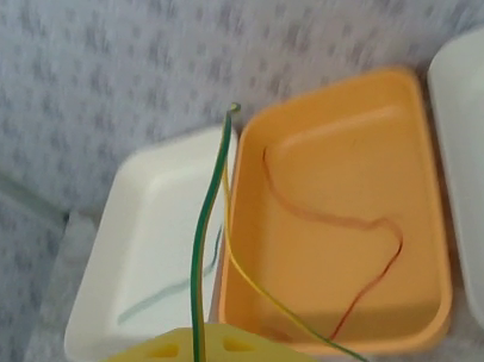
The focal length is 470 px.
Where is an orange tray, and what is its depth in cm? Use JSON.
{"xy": [348, 144], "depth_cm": 64.4}
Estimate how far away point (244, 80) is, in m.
0.652
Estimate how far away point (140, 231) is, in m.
0.817
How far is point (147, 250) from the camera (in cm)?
78.3
